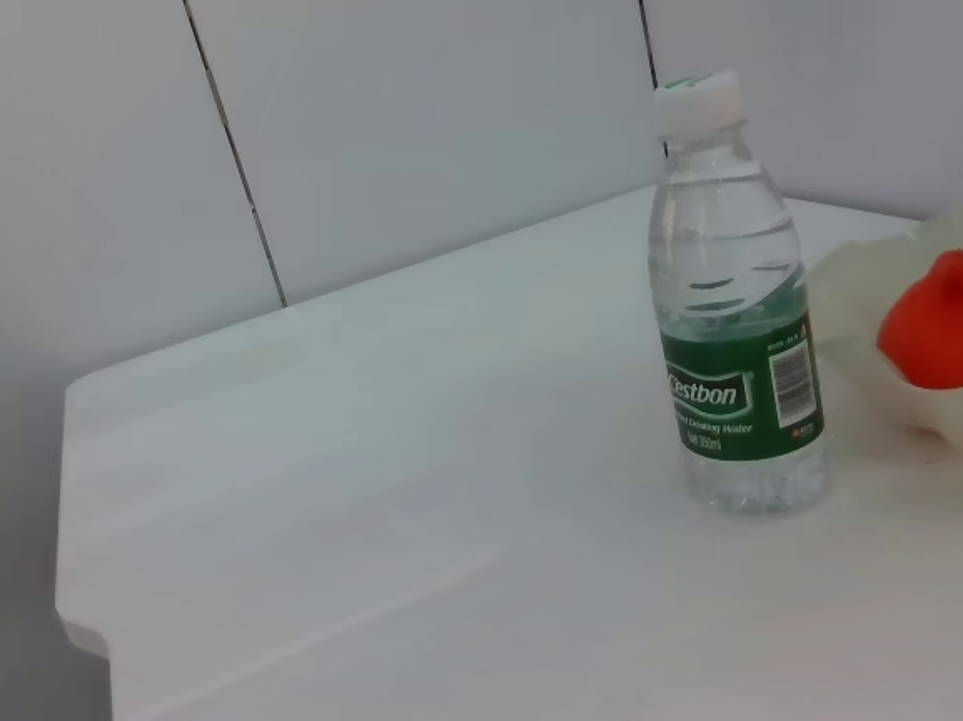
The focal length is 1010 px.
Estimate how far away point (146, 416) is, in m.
0.720
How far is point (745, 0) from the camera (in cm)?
81.4
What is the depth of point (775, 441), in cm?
39.9
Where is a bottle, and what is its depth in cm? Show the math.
Location: (725, 246)
Edges: (696, 78), (764, 513)
Apparent size = √((764 - 696)² + (513 - 78)²) = 440 px
Real size ≈ 17.6 cm
Distance = focal length × real size / apparent size = 1010 × 17.6 / 440 = 40.4 cm
